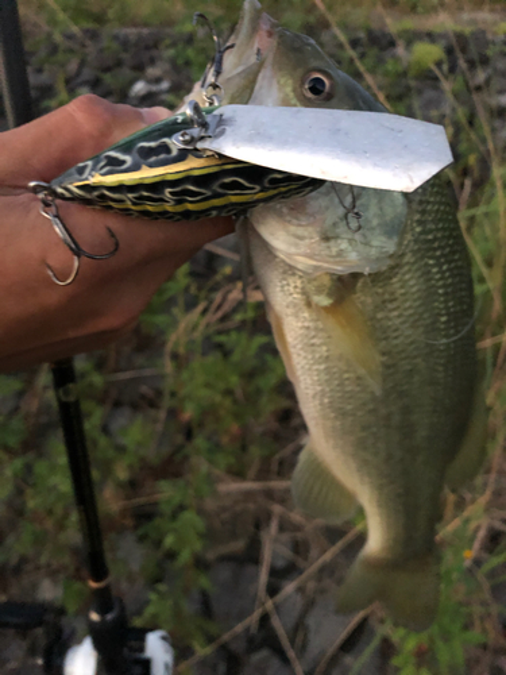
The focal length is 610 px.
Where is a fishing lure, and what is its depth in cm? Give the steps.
Pixel: (244, 159)
Opposite edges: (34, 188), (443, 135)
Size in the image = √((443 - 34)² + (188 - 135)²) = 412 px
Real size ≈ 12.5 cm
Depth = focal length × real size / size in the image = 610 × 12.5 / 412 = 18.5 cm
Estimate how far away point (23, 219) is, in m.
0.21
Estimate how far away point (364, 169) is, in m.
0.17
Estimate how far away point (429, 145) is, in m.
0.17
